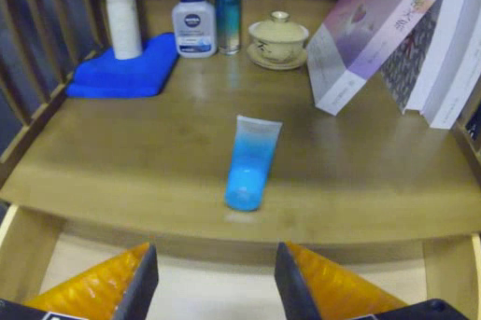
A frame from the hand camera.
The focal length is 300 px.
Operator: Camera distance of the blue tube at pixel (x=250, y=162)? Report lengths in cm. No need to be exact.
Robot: Maybe 25 centimeters.
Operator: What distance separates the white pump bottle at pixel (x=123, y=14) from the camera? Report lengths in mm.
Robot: 395 millimeters from the camera.
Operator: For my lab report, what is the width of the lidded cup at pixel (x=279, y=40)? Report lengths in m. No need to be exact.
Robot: 0.08 meters or so.
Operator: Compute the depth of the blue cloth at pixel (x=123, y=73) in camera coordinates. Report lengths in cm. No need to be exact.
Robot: The depth is 38 centimeters.
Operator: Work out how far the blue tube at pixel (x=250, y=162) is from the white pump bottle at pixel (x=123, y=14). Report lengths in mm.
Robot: The distance is about 318 millimeters.
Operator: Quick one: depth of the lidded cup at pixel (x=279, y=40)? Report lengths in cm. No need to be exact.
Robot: 37 centimeters, roughly.
